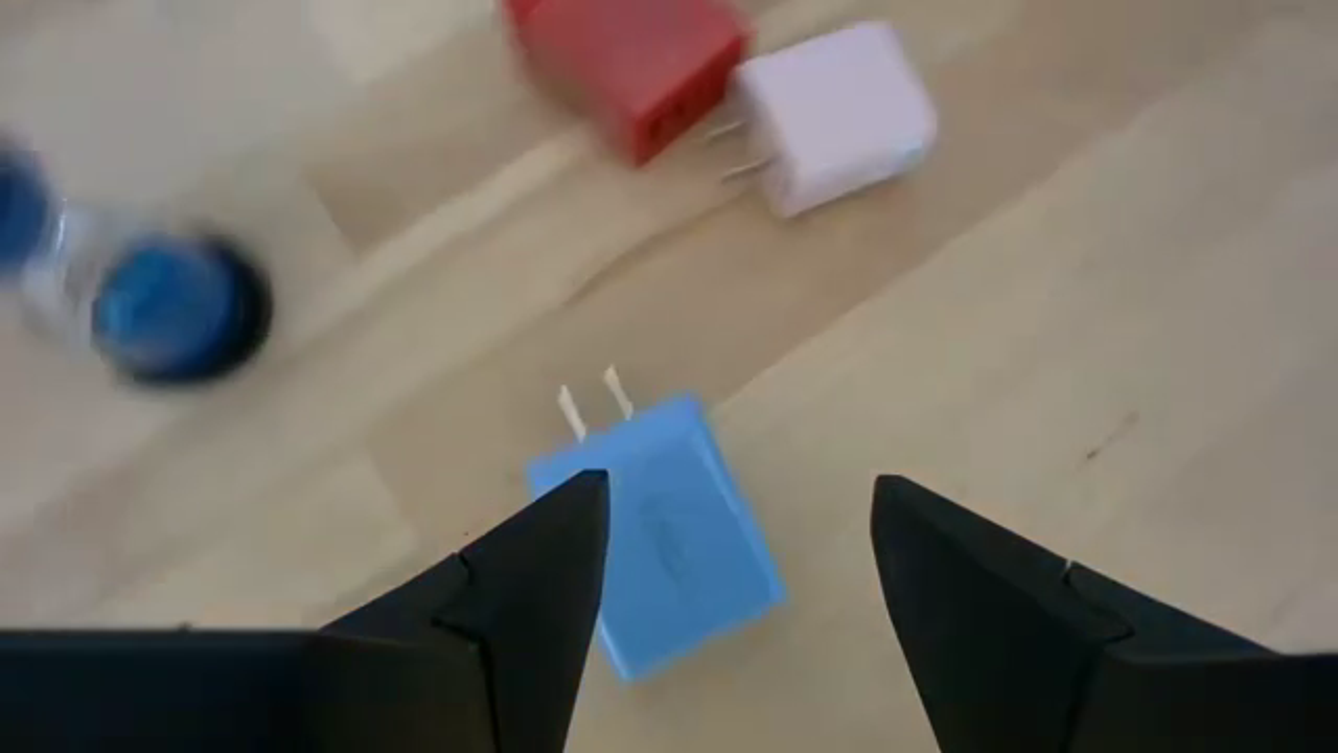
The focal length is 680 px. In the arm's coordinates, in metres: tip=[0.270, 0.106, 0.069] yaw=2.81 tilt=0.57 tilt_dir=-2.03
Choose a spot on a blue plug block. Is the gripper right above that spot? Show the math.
Blue plug block: pixel (667, 532)
Where the gripper would land: (701, 512)
Offset right in the picture ≈ -0.008 m
Offset up in the picture ≈ -0.005 m
Picture right, in the arm's axes = (cos(yaw), sin(yaw)) = (cos(2.81), sin(2.81)) = (-0.946, 0.326)
Picture up, in the arm's axes = (-sin(yaw), cos(yaw)) = (-0.326, -0.946)
Move = offset right * picture right + offset up * picture up = -0.008 * (-0.946, 0.326) + (-0.005) * (-0.326, -0.946) = (0.009, 0.002) m
Target = tip + move = (0.270, 0.106) + (0.009, 0.002) = (0.279, 0.108) m
Length of the move = sqrt(0.009^2 + 0.002^2) = 0.009 m
Lined up (within 0.02 m)? 0.009 < 0.02, so yes
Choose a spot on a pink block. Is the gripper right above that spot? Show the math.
Pink block: pixel (839, 116)
Where the gripper would land: (701, 512)
Offset right in the picture ≈ 0.039 m
Offset up in the picture ≈ 0.105 m
Picture right, in the arm's axes = (cos(yaw), sin(yaw)) = (cos(2.81), sin(2.81)) = (-0.946, 0.326)
Picture up, in the arm's axes = (-sin(yaw), cos(yaw)) = (-0.326, -0.946)
Move = offset right * picture right + offset up * picture up = 0.039 * (-0.946, 0.326) + 0.105 * (-0.326, -0.946) = (-0.071, -0.087) m
Target = tip + move = (0.270, 0.106) + (-0.071, -0.087) = (0.199, 0.019) m
Length of the move = sqrt((-0.071)^2 + (-0.087)^2) = 0.112 m
Lined up (within 0.02 m)? 0.112 >= 0.02, so no
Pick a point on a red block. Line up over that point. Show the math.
Red block: pixel (624, 59)
Where the gripper would land: (701, 512)
Offset right in the picture ≈ -0.020 m
Offset up in the picture ≈ 0.119 m
Picture right, in the arm's axes = (cos(yaw), sin(yaw)) = (cos(2.81), sin(2.81)) = (-0.946, 0.326)
Picture up, in the arm's axes = (-sin(yaw), cos(yaw)) = (-0.326, -0.946)
Move = offset right * picture right + offset up * picture up = -0.020 * (-0.946, 0.326) + 0.119 * (-0.326, -0.946) = (-0.020, -0.119) m
Target = tip + move = (0.270, 0.106) + (-0.020, -0.119) = (0.250, -0.013) m
Length of the move = sqrt((-0.020)^2 + (-0.119)^2) = 0.121 m
Lined up before moving (within 0.02 m)? 0.121 >= 0.02, so no
